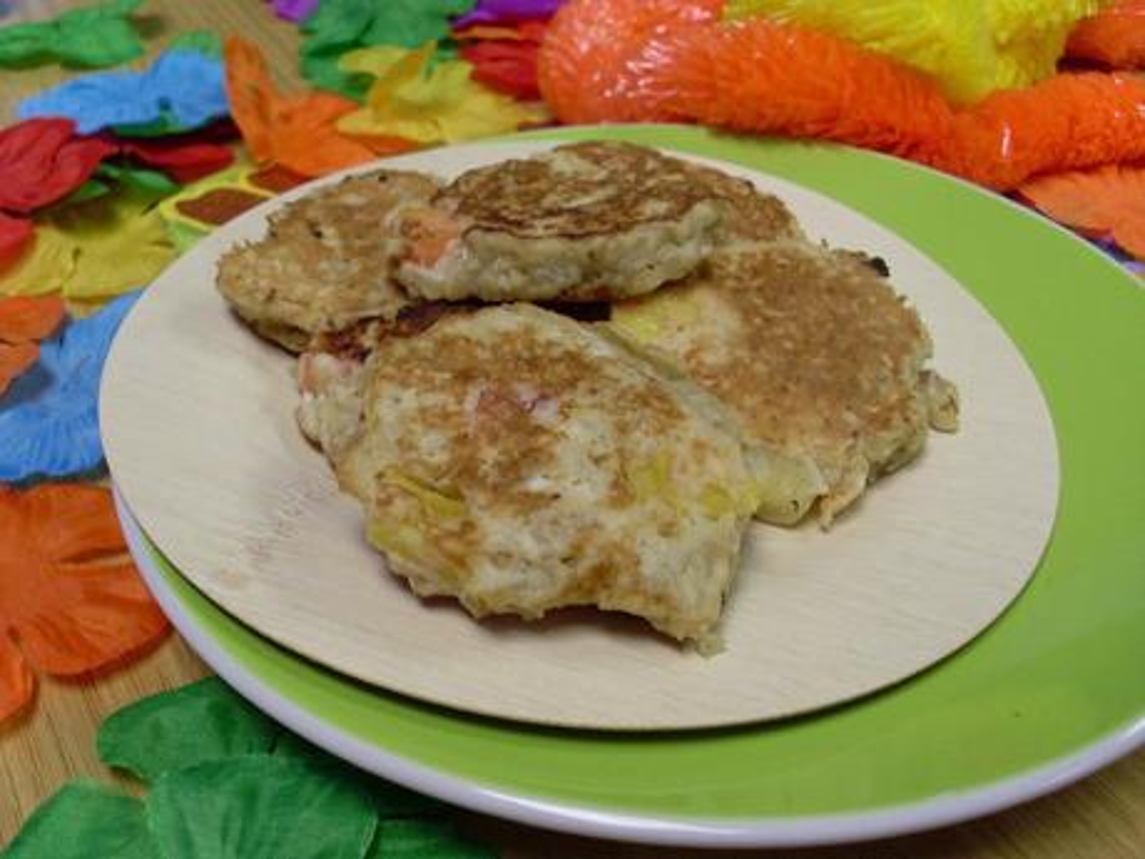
Between the stack of pancakes and the golden brown pancake at (546, 469), the physically larger object is the stack of pancakes.
The estimated depth of the golden brown pancake at (546, 469) from the camera is 30cm.
Relative to the camera, the colorful fabric flower at (429, 98) sits at a depth of 50cm.
